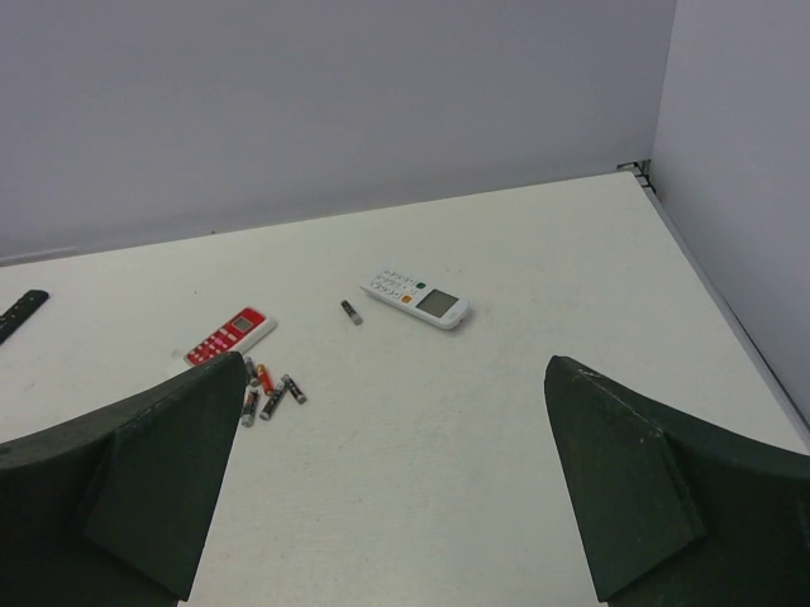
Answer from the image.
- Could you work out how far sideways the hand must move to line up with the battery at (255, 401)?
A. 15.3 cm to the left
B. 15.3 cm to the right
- A
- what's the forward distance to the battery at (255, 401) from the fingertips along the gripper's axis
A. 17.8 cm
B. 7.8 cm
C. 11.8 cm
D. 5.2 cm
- A
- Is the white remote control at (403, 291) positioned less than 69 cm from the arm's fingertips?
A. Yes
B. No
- A
